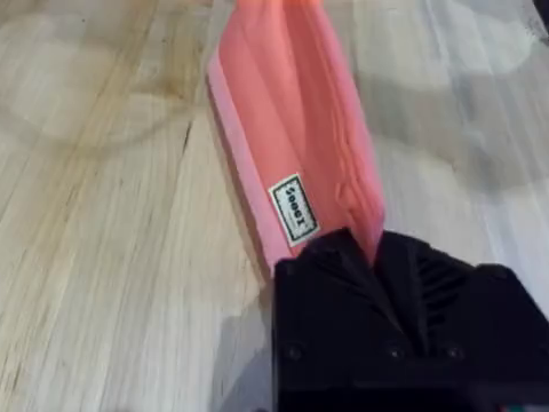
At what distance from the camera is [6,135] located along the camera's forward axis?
0.260 meters

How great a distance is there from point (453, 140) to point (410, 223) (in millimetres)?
105

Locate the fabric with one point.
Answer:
(292,126)

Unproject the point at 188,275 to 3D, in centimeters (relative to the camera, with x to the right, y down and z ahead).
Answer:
(-5.0, 4.0, 24.1)

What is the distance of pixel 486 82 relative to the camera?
0.412m

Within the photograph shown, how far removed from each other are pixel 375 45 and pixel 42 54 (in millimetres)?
288

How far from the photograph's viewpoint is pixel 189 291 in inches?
9.30

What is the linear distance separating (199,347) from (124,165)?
12.6cm

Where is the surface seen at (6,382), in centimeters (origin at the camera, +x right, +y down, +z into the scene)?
(-12.7, 8.3, 19.3)

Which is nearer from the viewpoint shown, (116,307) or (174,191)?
(116,307)

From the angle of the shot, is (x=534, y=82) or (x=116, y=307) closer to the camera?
(x=116, y=307)

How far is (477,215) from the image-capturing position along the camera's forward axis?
12.52 inches

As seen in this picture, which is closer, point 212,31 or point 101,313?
point 101,313

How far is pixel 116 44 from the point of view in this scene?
12.74 inches

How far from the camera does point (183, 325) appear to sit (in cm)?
22.6

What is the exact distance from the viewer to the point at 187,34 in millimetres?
348

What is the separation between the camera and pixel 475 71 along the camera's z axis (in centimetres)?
41.9

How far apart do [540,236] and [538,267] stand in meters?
0.030
